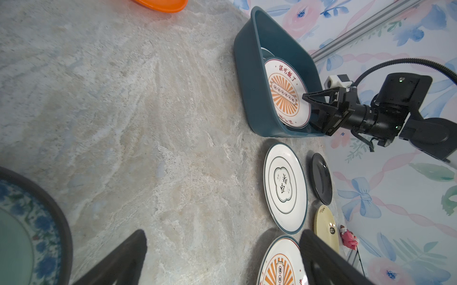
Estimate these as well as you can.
What lateral direction should the gripper take to retreat from the dark teal plastic bin @ (272, 36)?
left
gripper needs to avoid the white sunburst plate @ (288, 88) — move left or right?
left
Is 36 inches forward too far, in the sense that the gripper's fingertips would go past the dark teal plastic bin @ (272, 36)? Write 1 for yes and 0 for no.
1
